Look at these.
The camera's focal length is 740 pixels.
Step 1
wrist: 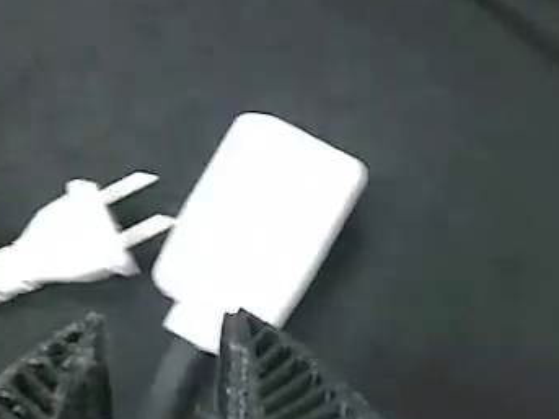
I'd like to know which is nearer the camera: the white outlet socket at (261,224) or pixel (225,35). The white outlet socket at (261,224)
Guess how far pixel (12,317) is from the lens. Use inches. About 7.3 inches
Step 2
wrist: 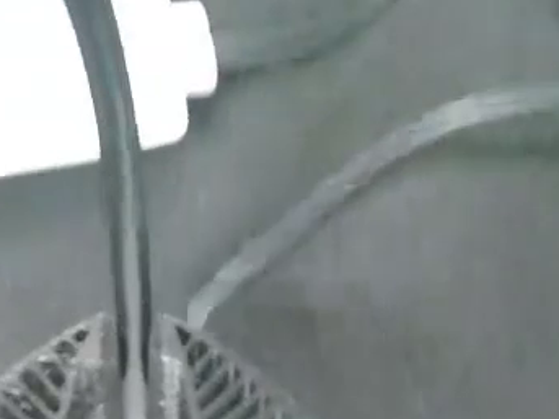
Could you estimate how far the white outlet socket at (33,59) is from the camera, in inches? About 4.8 inches
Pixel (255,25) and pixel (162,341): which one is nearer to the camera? Pixel (162,341)
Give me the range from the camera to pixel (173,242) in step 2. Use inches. About 6.1 inches
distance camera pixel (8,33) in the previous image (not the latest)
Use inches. About 8.4 inches
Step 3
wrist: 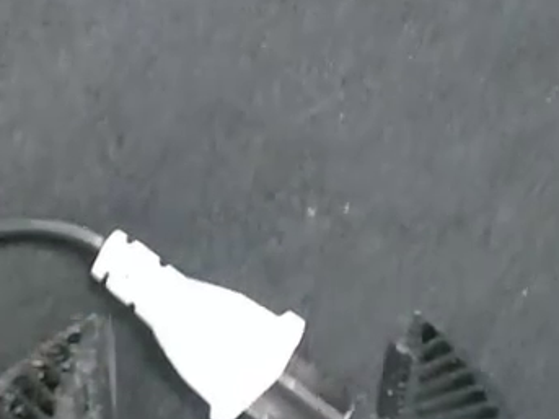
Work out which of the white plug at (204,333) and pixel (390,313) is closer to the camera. The white plug at (204,333)
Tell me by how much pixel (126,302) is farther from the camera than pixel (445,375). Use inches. About 1.1 inches
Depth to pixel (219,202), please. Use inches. About 5.8 inches
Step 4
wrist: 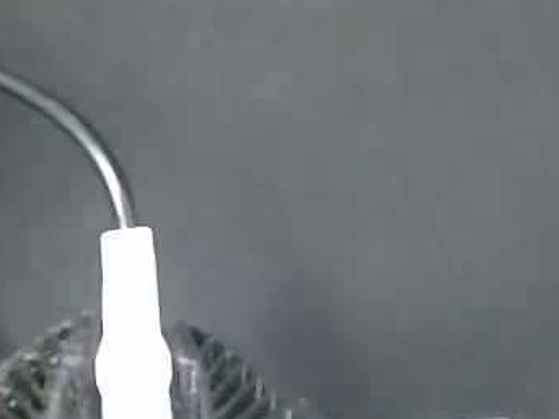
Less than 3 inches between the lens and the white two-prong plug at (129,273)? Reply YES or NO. NO
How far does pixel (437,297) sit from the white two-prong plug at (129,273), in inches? About 4.4 inches
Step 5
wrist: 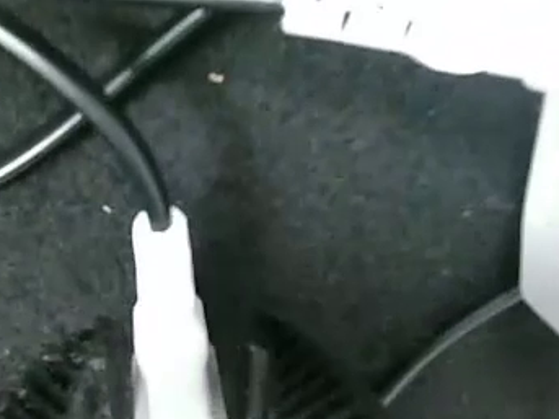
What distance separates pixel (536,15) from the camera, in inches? About 3.6 inches
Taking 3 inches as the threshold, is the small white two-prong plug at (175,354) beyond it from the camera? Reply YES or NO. YES
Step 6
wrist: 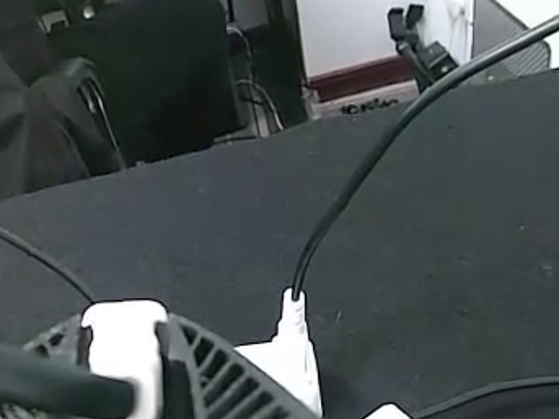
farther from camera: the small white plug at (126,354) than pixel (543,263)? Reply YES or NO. NO
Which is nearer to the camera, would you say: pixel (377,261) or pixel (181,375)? Pixel (181,375)
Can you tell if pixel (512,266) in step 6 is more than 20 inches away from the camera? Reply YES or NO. NO
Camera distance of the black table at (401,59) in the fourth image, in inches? About 8.0 inches
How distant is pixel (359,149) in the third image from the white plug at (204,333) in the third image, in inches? About 2.0 inches
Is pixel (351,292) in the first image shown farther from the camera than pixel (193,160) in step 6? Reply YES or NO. NO
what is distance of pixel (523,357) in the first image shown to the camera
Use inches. About 7.6 inches
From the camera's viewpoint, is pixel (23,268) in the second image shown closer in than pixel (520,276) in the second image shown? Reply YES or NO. YES
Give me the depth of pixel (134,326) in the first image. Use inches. About 7.4 inches
